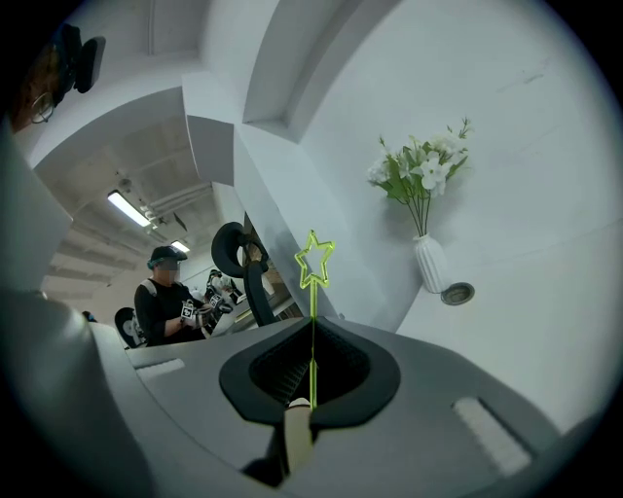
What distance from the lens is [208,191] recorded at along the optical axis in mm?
2339

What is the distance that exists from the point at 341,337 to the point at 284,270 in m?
0.572

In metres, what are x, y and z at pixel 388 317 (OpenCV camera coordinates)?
(0.290, 0.272, 0.492)

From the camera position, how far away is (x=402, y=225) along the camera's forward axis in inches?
13.26

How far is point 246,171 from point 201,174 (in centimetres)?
40.3

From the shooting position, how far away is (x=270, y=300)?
3.658 ft

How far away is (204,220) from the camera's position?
3.456m

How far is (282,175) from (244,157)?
0.550ft

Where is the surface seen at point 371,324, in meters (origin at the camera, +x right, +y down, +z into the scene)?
(0.200, 0.267, 0.448)

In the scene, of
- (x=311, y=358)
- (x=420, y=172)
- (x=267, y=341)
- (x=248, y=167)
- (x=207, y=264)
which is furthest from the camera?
(x=207, y=264)

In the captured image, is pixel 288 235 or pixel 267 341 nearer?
pixel 267 341

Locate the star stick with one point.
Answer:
[315, 260]

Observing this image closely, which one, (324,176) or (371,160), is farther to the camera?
(324,176)

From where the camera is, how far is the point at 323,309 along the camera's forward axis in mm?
454

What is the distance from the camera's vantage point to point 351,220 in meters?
0.463

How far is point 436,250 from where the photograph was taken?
239 mm

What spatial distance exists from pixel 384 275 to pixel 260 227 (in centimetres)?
53.3

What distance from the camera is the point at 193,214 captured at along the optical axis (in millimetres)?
2966
